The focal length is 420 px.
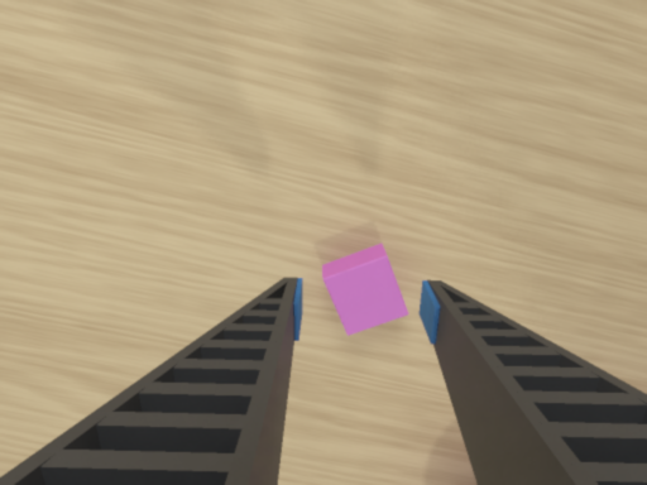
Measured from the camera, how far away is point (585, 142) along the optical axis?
14.9cm

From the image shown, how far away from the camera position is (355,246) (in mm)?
162

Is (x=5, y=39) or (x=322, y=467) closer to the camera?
(x=5, y=39)

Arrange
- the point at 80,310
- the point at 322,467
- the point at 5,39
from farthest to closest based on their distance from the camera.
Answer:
the point at 322,467 > the point at 80,310 > the point at 5,39

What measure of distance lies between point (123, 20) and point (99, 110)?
3.0 centimetres

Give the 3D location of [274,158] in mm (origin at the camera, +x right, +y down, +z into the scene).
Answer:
(-17, -30, 150)

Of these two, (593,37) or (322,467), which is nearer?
(593,37)

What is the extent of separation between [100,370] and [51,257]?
5.4cm

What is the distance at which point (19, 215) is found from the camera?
0.511ft

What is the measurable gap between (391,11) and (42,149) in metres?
0.129

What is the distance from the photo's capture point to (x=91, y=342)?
0.175 metres

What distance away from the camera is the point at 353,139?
0.485ft

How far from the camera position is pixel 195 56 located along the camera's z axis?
0.453ft

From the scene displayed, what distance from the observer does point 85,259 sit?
16.2 cm

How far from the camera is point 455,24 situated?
13.6 cm

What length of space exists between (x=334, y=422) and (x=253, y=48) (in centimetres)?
15.8

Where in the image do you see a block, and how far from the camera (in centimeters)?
[364,289], 15.3 centimeters

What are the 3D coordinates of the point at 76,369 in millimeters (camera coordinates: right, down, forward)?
(-106, 55, 180)
